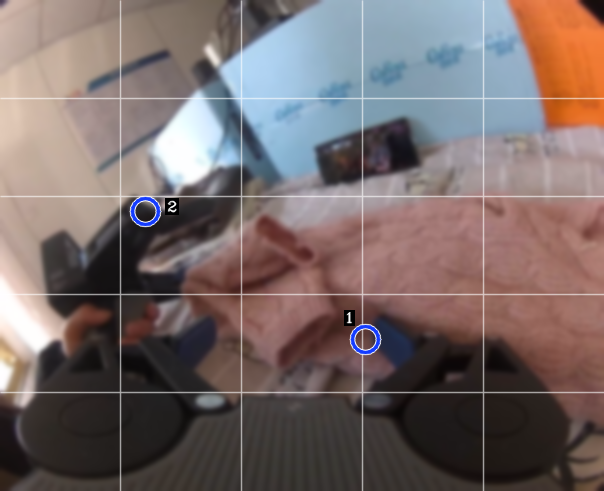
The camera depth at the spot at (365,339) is 5.8 in.
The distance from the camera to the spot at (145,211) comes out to 7.5 in.
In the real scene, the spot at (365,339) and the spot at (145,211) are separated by 6.9 in, point to point.
